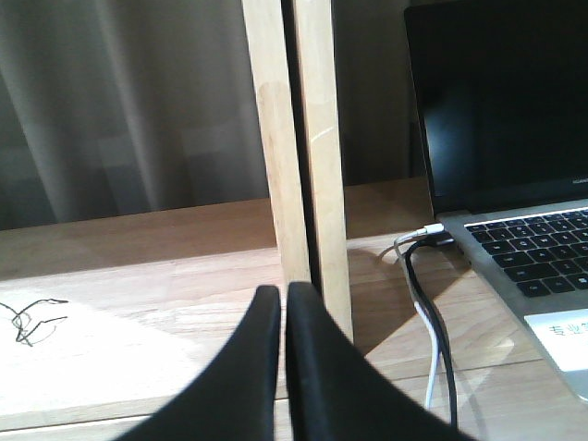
In this image, the depth of the surface at <256, 193> is roughly 27 inches.
In this image, the depth of the surface at <230, 72> is roughly 24 inches.
In this image, the depth of the surface at <487, 129> is roughly 19 inches.
In this image, the depth of the surface at <76, 201> is roughly 26 inches.
In this image, the depth of the surface at <229, 275> is roughly 17 inches.
In this image, the depth of the surface at <426, 102> is roughly 18 inches.
Along the camera's viewing axis, the surface at <34, 311> is 17 inches out.
